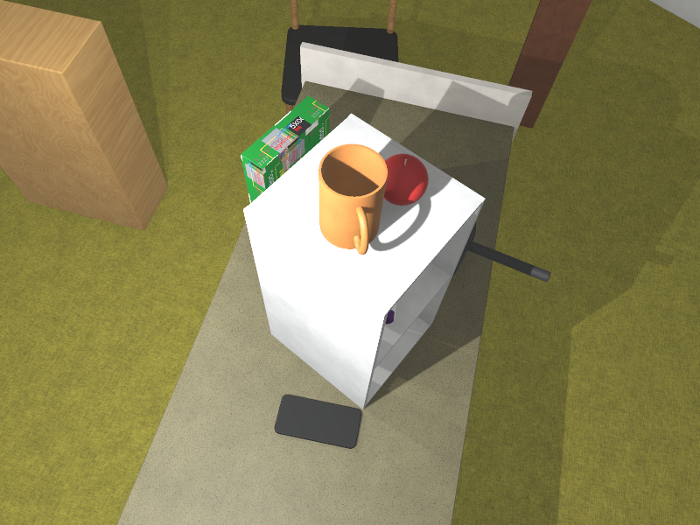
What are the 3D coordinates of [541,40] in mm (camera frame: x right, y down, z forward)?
(764, -886, 2245)

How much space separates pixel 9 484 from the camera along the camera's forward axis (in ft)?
5.950

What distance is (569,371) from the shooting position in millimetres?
2072

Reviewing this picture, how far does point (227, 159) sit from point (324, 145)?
175.6cm

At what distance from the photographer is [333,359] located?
99.0 cm

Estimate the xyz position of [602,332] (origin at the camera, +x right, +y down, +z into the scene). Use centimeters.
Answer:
(96.8, 26.7, 215.4)

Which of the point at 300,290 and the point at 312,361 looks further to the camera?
the point at 312,361

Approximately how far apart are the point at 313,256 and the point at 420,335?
1.655 ft

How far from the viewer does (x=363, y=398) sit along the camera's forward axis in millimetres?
1042

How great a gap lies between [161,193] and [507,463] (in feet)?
5.578

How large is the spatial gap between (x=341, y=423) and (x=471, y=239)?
0.463m

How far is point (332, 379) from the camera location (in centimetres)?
109.3

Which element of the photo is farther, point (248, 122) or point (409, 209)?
point (248, 122)

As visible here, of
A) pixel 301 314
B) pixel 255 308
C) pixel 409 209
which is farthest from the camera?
pixel 255 308

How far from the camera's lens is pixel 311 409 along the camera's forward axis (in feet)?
3.581

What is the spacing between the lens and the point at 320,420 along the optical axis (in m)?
1.082

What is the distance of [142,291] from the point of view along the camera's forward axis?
2.162 metres
